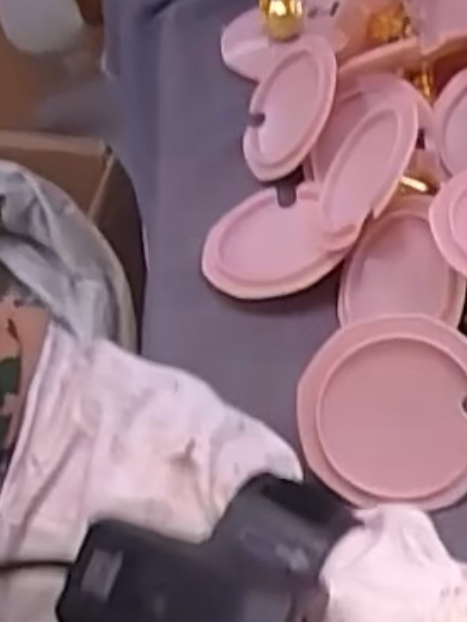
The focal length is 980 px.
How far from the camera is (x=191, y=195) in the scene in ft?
2.03

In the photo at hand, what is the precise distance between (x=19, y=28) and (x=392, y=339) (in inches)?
52.38

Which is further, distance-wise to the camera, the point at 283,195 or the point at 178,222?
the point at 178,222

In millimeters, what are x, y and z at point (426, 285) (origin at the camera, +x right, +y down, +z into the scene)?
(86, -11, 429)

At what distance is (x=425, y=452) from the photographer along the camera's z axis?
373 millimetres

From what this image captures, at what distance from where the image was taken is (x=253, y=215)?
1.582 feet

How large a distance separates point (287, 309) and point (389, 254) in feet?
0.18

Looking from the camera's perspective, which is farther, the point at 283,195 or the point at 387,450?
the point at 283,195

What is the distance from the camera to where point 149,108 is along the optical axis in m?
0.62

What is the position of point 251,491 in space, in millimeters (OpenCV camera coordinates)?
(6, 56, 312)

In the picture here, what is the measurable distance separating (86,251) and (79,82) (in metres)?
0.87

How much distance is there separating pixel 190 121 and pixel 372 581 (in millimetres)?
375

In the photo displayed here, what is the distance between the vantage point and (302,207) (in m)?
0.48

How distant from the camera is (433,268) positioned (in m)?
0.42

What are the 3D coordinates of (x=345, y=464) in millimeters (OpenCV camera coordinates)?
(42, 58, 375)

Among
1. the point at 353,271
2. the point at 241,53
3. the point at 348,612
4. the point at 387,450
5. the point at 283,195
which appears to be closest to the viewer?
the point at 348,612

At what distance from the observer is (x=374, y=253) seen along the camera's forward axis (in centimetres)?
43.0

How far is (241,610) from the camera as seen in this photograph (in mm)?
251

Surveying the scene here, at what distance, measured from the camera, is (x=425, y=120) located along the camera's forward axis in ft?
1.47

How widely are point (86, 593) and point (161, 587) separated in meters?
0.02

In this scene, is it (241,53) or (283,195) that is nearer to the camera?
(283,195)

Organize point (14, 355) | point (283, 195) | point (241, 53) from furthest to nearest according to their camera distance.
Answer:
point (241, 53), point (283, 195), point (14, 355)

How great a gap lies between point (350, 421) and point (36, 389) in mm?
117
